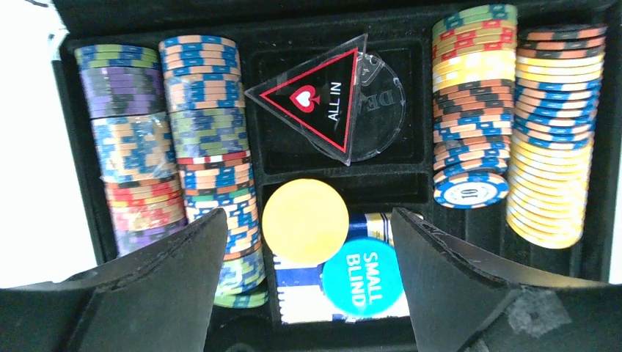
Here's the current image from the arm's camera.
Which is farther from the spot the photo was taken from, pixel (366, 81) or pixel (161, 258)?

The more distant is pixel (366, 81).

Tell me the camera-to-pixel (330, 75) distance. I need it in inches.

The camera is 6.6 inches from pixel (330, 75).

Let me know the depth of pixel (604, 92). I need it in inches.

About 6.5 inches.

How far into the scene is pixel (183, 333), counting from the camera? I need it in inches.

About 3.8 inches from the camera.

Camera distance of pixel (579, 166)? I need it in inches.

It's 6.4 inches away.

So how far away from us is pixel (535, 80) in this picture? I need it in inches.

Estimated at 6.3 inches.

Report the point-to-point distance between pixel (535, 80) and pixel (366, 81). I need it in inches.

I'd say 3.4 inches.

